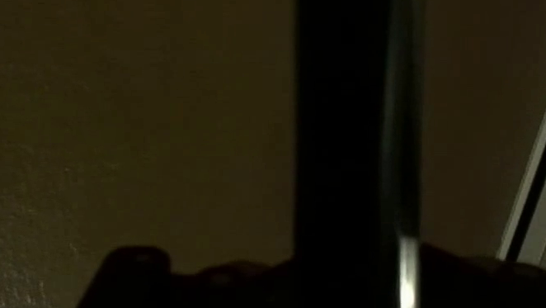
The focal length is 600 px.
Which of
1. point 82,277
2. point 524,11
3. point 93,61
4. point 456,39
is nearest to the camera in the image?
point 93,61

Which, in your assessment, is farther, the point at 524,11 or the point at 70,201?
the point at 524,11

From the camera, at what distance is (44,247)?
299 mm

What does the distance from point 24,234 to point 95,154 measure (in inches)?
2.05

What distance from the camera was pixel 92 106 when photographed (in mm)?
292

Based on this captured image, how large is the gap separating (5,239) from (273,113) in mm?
193

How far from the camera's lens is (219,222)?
0.408m

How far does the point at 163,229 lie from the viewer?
0.364 metres

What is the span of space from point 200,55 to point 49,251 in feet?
0.432

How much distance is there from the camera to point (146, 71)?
0.310 m

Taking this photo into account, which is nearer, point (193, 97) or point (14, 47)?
point (14, 47)

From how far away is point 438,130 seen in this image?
70.0 centimetres

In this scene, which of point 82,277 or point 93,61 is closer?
point 93,61

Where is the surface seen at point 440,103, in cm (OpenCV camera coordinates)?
(18.1, -5.4, 67.3)

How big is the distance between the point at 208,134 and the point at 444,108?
39.5cm

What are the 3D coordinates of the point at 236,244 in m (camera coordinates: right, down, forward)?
(-0.027, 0.065, 0.432)

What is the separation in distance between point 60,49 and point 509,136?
798 millimetres

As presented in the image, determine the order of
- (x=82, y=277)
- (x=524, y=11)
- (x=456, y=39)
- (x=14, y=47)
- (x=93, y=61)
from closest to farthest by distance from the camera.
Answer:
1. (x=14, y=47)
2. (x=93, y=61)
3. (x=82, y=277)
4. (x=456, y=39)
5. (x=524, y=11)

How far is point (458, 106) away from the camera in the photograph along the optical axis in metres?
0.722

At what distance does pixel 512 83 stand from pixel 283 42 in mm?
560

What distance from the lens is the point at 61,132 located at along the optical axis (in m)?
0.283

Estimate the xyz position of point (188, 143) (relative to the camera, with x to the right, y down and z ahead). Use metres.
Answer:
(-0.050, -0.006, 0.354)

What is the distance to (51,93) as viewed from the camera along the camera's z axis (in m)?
0.272
